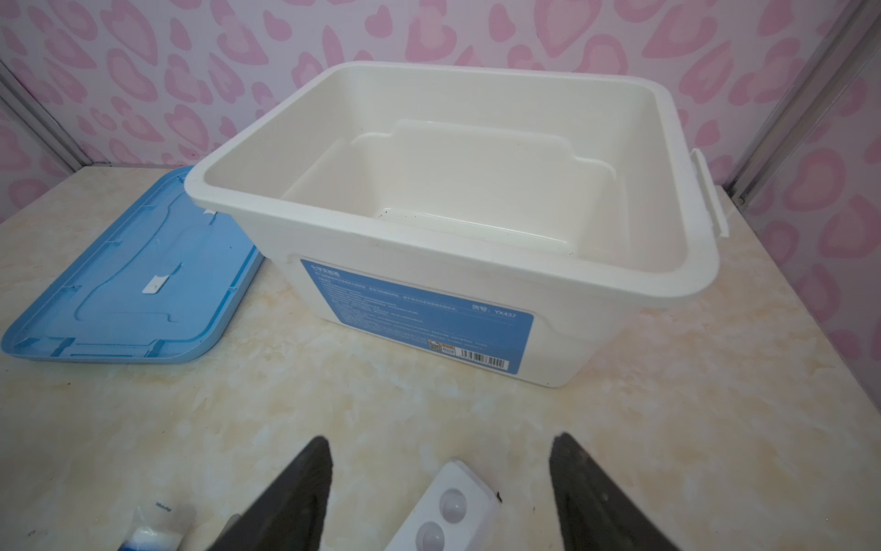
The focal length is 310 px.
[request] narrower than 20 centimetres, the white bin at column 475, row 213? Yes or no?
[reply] No.
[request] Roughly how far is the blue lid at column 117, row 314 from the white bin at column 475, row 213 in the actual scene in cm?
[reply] 44.2
